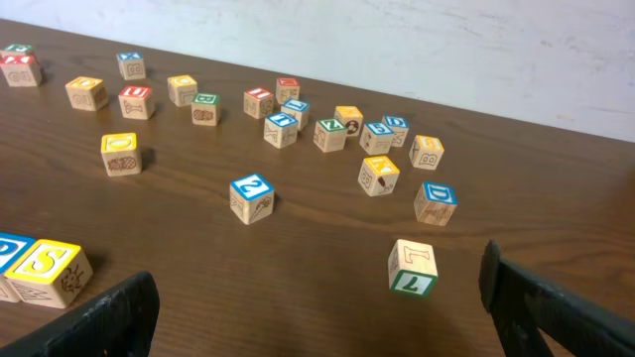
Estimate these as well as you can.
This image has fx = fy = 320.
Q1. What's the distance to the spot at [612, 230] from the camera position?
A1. 36.7 cm

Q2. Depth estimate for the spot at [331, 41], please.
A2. 54.2 cm

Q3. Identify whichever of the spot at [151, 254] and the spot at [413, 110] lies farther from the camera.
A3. the spot at [413, 110]

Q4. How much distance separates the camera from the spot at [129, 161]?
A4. 31.1 cm

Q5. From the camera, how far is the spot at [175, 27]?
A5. 56.5 cm

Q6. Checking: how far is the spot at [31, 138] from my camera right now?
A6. 34.2 cm

